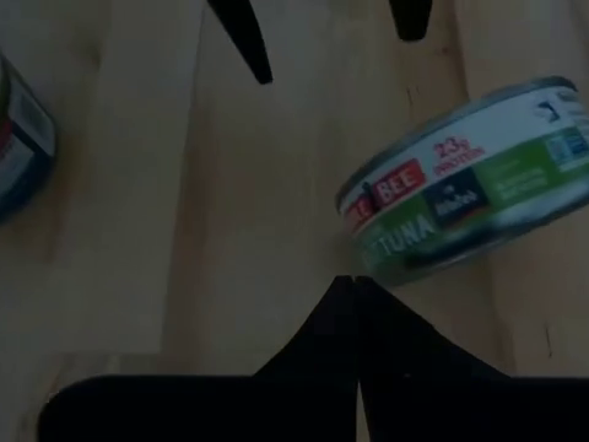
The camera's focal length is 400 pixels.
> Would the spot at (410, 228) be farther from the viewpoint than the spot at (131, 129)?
No
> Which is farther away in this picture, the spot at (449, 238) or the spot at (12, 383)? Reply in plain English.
Probably the spot at (12, 383).
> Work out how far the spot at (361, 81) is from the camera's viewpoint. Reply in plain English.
Around 20.0 cm.
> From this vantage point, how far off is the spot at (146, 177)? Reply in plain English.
17.9 cm, roughly.
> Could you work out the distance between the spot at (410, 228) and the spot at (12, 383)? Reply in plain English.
Around 15.3 cm.
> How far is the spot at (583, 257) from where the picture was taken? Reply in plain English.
I'd say 17.1 cm.
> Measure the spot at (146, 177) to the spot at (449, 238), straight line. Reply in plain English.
Roughly 13.4 cm.
